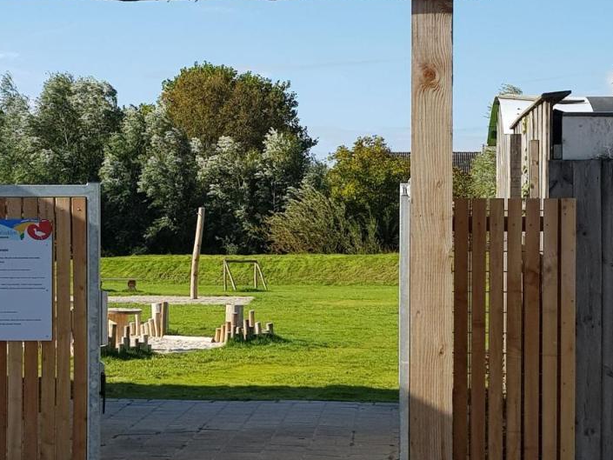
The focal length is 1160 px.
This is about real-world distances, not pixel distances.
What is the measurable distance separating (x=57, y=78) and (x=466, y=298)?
44.9 m

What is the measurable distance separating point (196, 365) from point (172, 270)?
20136 mm

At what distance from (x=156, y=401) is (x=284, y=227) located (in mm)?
27951

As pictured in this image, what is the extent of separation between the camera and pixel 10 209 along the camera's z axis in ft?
21.1

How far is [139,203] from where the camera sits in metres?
45.9

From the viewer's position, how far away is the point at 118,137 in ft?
155

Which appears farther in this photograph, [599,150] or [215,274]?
[215,274]

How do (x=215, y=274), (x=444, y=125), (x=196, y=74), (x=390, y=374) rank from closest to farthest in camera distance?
1. (x=444, y=125)
2. (x=390, y=374)
3. (x=215, y=274)
4. (x=196, y=74)

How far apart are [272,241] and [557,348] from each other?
113ft

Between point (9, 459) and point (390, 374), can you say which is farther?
point (390, 374)

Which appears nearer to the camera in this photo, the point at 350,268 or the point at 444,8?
the point at 444,8

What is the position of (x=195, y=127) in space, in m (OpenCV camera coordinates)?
(-5.51, -5.08, 57.09)

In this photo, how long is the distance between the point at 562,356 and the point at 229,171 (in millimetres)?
40278

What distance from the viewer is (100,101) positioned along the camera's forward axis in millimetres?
49408

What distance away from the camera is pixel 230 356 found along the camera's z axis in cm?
1609

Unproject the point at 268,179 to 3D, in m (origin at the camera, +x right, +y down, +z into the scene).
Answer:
(-1.52, -2.00, 45.93)

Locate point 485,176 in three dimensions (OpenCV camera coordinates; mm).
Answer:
(6033, -1791, 39535)

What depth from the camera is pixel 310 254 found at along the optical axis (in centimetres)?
3739

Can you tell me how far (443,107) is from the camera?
6.12 metres

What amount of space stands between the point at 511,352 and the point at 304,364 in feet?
30.8

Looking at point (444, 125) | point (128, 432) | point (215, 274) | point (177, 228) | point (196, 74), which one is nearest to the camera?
point (444, 125)

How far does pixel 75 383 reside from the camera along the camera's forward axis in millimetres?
6412

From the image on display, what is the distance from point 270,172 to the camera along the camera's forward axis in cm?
4582
